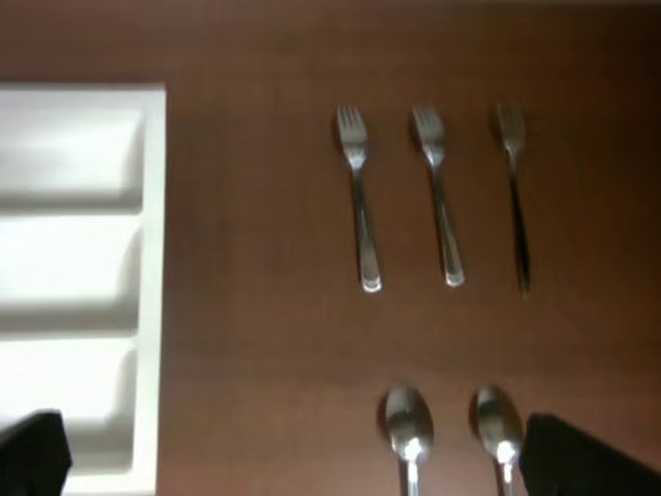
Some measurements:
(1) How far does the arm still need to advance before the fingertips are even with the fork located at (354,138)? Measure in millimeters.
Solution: 415
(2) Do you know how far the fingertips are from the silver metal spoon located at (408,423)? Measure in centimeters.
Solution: 35.4
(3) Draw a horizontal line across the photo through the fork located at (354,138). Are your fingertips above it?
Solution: no
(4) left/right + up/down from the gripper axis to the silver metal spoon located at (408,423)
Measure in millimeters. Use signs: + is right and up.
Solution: [103, -231]
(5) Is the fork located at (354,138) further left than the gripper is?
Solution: no
